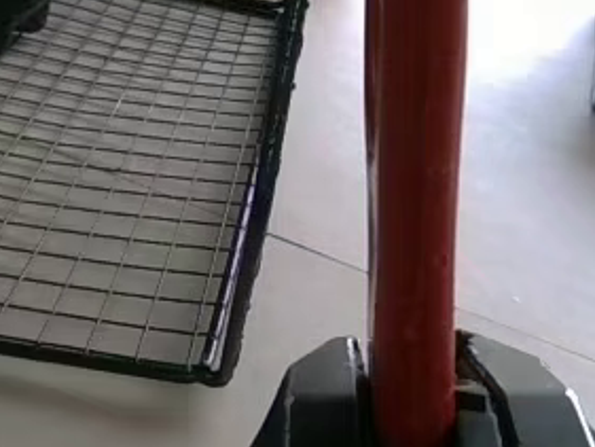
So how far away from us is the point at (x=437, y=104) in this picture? ~6.7 centimetres
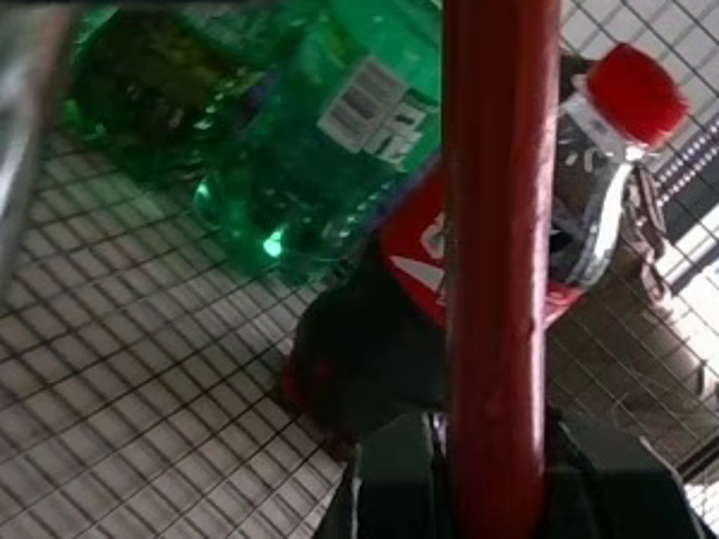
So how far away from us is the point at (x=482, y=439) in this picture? ~7.1 centimetres
